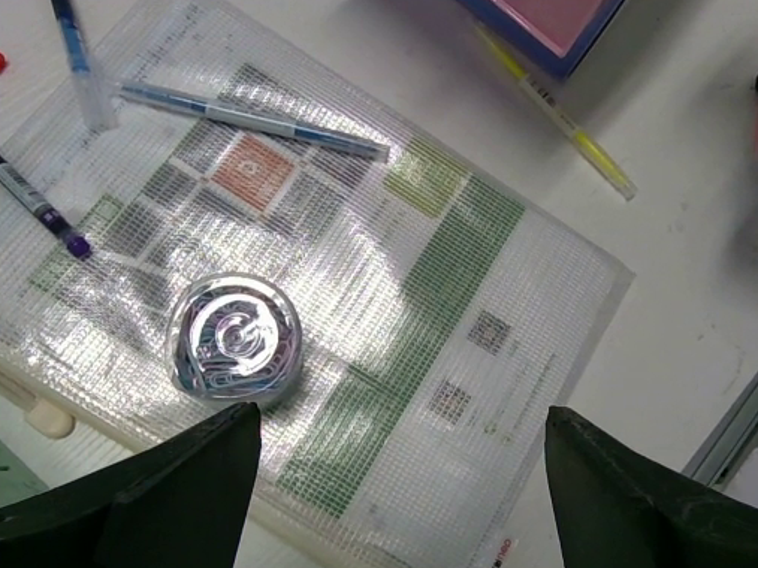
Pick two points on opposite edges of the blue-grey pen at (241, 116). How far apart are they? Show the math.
Physical size ≈ 15.0 cm
Edge pixels: (118, 87), (387, 152)
Apparent size = √((387 − 118)² + (152 − 87)²) = 277 px
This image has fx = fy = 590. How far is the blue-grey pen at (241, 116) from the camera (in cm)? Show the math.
Distance from the camera = focal length × physical size ÷ apparent size = 590 × 15.0 ÷ 277 = 31.9 cm
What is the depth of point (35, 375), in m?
0.28
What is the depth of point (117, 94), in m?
0.32
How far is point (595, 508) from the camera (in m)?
0.10
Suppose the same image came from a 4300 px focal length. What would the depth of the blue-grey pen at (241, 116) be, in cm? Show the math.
Distance from the camera = focal length × physical size ÷ apparent size = 4300 × 15.0 ÷ 277 = 232.9 cm
